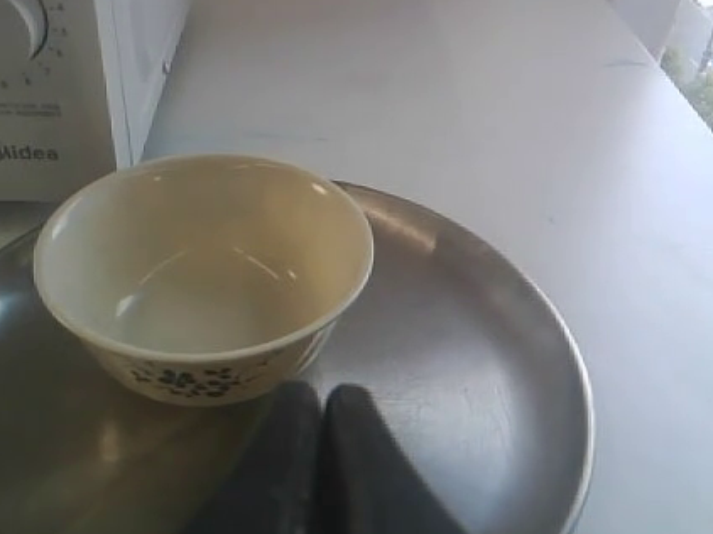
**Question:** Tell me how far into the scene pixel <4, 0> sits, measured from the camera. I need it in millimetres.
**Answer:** The camera is 334 millimetres from pixel <4, 0>.

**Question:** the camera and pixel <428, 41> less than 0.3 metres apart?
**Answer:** No.

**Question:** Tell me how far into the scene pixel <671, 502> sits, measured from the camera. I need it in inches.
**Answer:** It's about 12.3 inches away.

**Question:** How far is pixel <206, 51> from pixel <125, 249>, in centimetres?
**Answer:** Estimated: 28.1 centimetres.

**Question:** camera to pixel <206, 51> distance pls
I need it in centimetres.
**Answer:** I'd say 60.7 centimetres.

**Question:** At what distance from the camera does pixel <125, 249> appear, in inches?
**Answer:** Its depth is about 14.6 inches.

